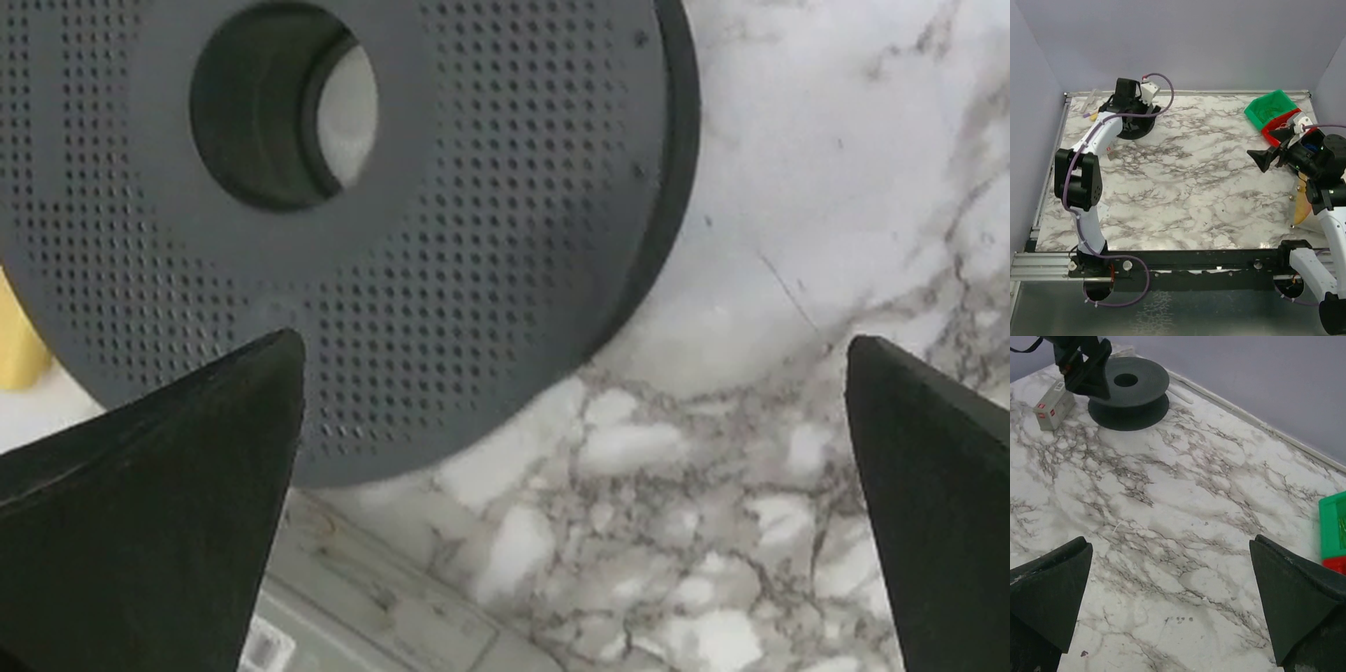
> sideways move needed to align with the spool at pixel x=306, y=116, in cm?
Best guess: 9.3 centimeters left.
> remaining fingertip advance to the spool at pixel x=306, y=116, in cm?
Looks like 14.0 centimeters.
